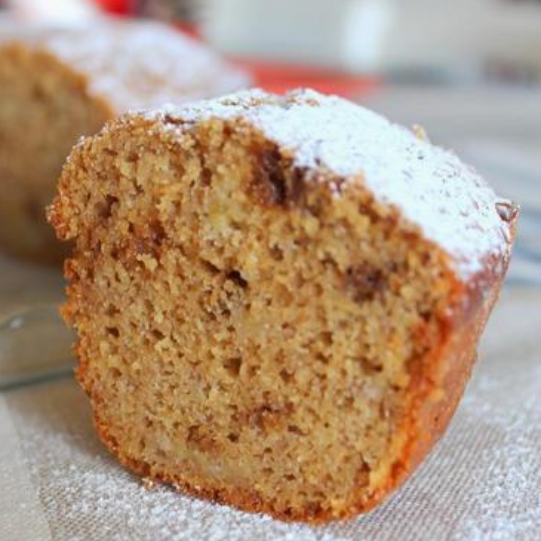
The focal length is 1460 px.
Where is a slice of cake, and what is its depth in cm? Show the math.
Location: (277, 295)
Edge pixels: (60, 233), (473, 353)
Size in the image = √((473 − 60)² + (353 − 233)²) = 430 px
Physical size ≈ 7.8 cm
Distance from the camera = focal length × physical size ÷ size in the image = 1460 × 7.8 ÷ 430 = 26.5 cm
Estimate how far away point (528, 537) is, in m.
0.26
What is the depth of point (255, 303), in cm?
26.4
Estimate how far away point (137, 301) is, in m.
0.28
